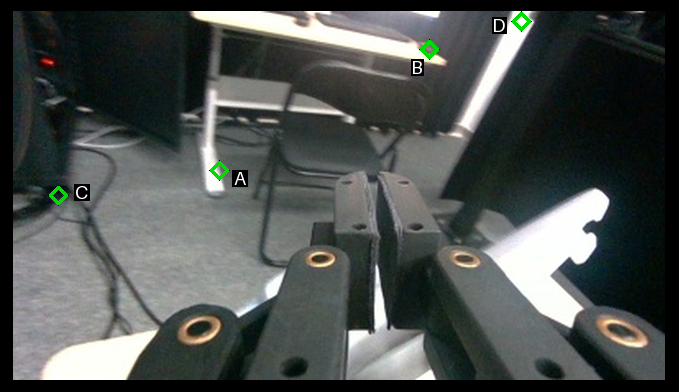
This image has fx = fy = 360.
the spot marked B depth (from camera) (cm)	154
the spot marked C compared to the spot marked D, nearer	spot marked C
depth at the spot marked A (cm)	167
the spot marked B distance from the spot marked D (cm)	128
